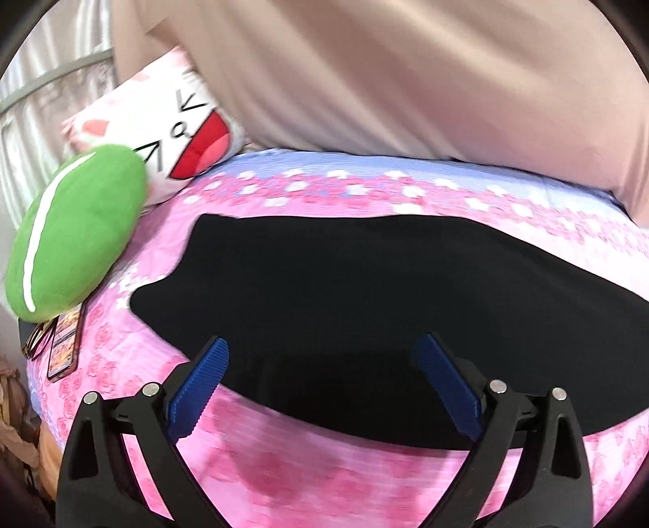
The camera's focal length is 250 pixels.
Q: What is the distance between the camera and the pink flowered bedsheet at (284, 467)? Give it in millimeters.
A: That's 123 millimeters.
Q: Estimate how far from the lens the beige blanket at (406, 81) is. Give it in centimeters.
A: Approximately 30.7 centimeters.
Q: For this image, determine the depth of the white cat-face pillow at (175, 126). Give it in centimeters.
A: About 39.7 centimeters from the camera.
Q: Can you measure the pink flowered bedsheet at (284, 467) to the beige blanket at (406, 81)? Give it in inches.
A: ~19.4 inches
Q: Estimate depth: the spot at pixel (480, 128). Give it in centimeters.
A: Estimated at 32.0 centimeters.
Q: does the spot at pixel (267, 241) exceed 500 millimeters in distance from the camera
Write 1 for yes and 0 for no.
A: 0
